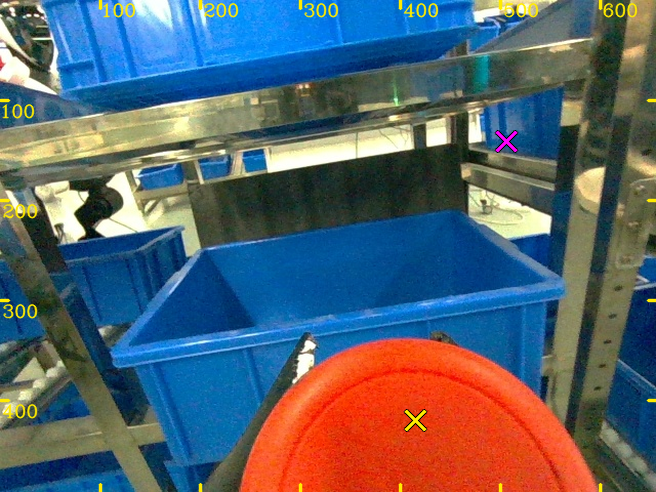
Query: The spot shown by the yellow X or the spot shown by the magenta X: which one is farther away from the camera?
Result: spot shown by the magenta X
